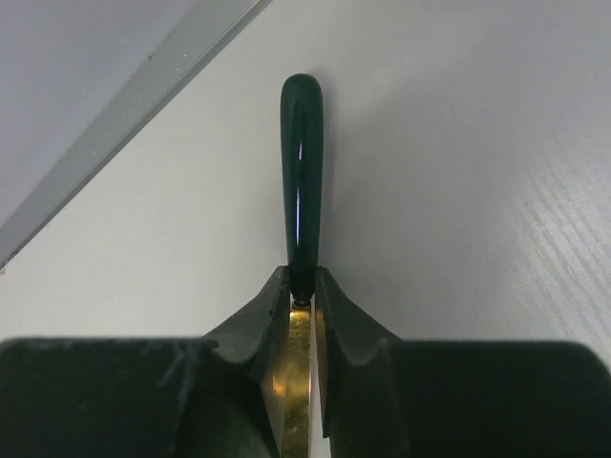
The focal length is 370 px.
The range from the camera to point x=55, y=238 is 229 millimeters.
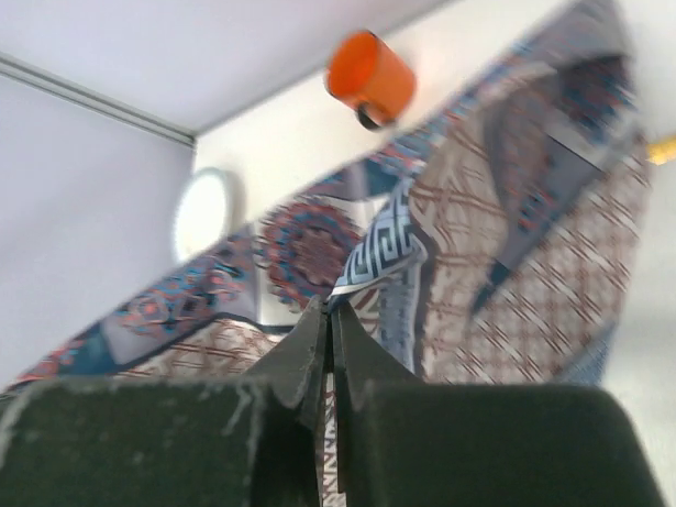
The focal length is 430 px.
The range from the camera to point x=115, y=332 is 296 millimeters.
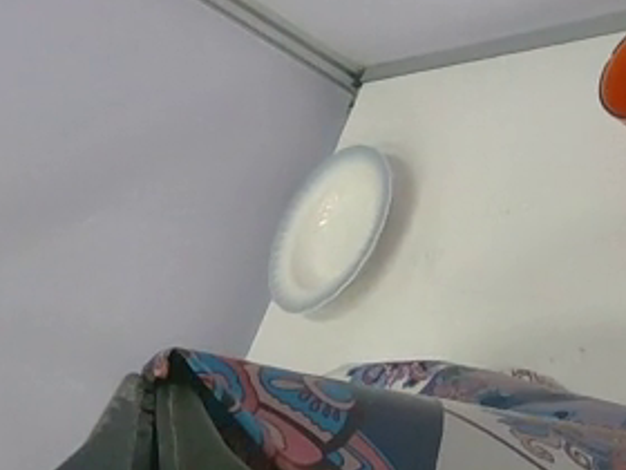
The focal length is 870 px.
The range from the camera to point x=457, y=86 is 998 millimeters.
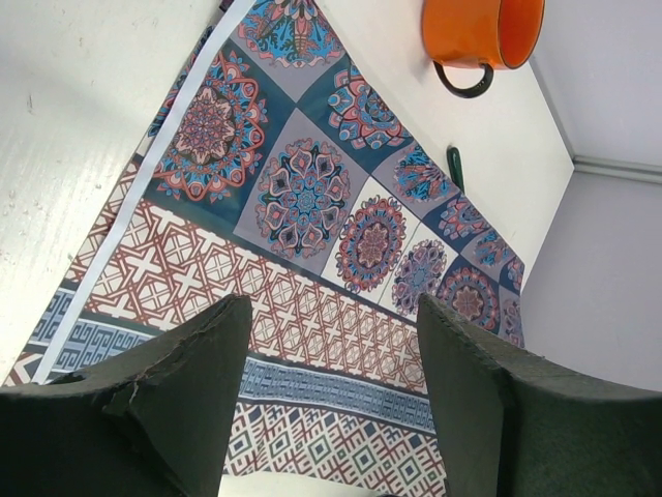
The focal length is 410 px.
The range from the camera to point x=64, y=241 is 247 millimeters.
